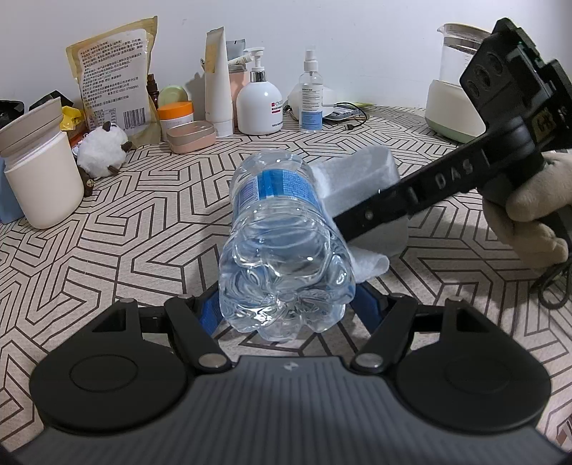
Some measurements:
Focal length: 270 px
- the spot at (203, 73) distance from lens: 47 cm
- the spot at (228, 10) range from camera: 41 cm
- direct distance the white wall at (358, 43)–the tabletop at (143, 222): 59 cm
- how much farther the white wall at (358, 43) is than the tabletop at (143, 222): 27 cm
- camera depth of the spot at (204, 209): 25 cm
